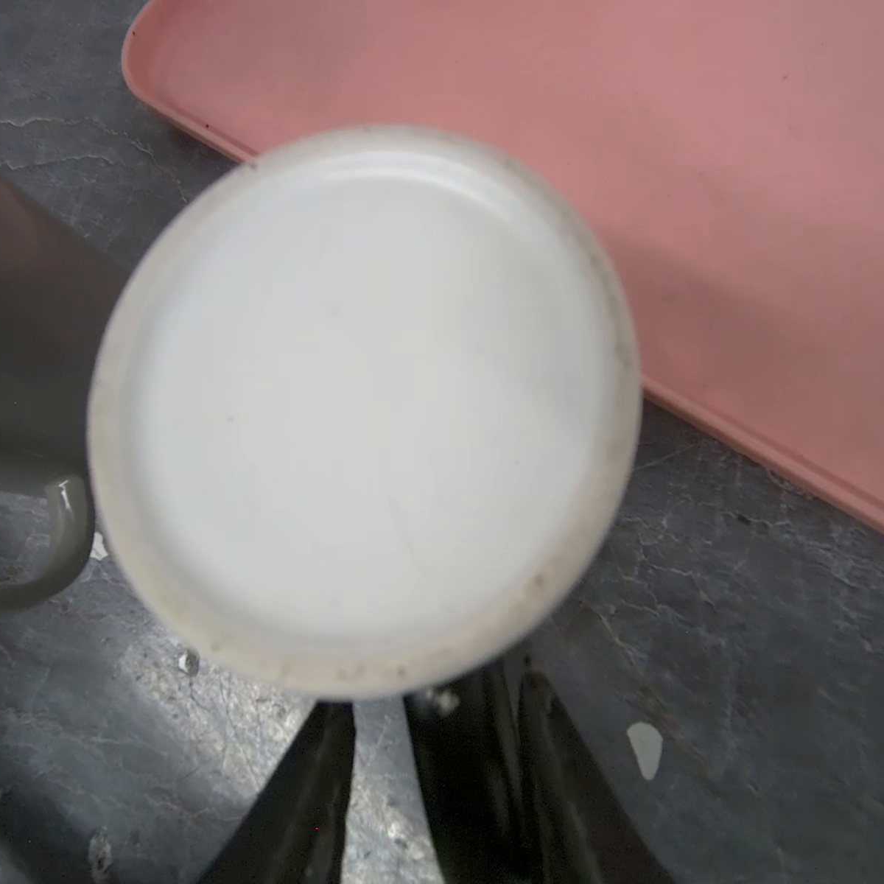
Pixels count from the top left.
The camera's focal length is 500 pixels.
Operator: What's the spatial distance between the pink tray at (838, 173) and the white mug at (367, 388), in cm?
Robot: 18.9 centimetres
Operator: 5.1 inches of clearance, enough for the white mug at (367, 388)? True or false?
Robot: true
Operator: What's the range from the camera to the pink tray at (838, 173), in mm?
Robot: 163 millimetres
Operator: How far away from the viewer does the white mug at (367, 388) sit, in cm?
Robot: 6.1 centimetres
